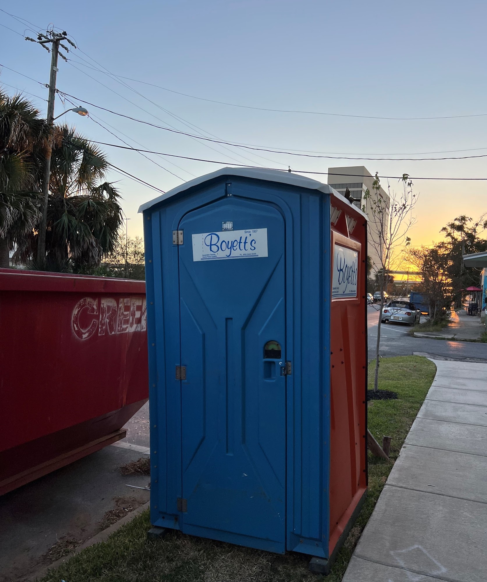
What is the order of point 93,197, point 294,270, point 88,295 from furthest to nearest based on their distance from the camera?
1. point 93,197
2. point 88,295
3. point 294,270

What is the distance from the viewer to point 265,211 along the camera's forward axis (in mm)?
2912

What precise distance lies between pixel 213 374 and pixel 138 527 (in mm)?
1337

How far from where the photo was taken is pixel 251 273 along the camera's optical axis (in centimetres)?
294

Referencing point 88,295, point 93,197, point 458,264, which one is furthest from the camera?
point 458,264

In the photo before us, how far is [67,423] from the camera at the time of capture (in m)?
3.96

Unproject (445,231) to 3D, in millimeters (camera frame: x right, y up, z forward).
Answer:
(20402, 6050, 48844)

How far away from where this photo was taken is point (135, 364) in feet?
15.9

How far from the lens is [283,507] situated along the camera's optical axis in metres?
2.90

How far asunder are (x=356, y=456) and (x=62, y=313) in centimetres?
253

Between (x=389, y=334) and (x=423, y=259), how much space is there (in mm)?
4689

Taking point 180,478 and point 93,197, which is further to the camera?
point 93,197

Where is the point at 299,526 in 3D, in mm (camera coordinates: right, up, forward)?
(331, -1403, 2875)

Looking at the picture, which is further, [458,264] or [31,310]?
[458,264]

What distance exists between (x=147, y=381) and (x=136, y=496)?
1198mm

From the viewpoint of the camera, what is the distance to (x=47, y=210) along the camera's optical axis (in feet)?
48.8

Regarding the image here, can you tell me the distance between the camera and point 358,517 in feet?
12.0

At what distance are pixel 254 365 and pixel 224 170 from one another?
121 centimetres

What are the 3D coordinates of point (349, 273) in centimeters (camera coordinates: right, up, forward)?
(74, 12, 336)

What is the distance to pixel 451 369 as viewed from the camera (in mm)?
10555

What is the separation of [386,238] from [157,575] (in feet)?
22.0

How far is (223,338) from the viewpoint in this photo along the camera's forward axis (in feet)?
9.89
